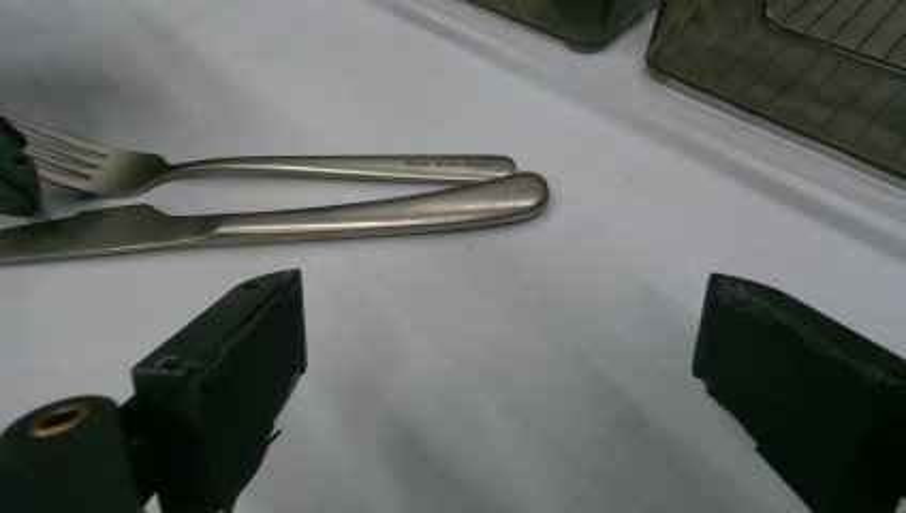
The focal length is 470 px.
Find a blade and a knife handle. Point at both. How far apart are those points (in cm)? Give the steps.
Blade: at (131, 229), depth ≈ 15.3 cm
Knife handle: at (494, 201), depth ≈ 14.9 cm
Gap in the image plane ≈ 12.0 cm
Depth gap = 15.3 - 14.9 = 0.4 cm
Distance = √(gap in the image plane² + depth gap²) = √(12.0² + 0.4²) = 12.0 cm
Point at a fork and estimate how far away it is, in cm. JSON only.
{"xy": [92, 167], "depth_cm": 17.1}
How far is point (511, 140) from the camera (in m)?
0.171
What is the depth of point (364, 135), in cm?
17.9
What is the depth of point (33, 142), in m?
0.172
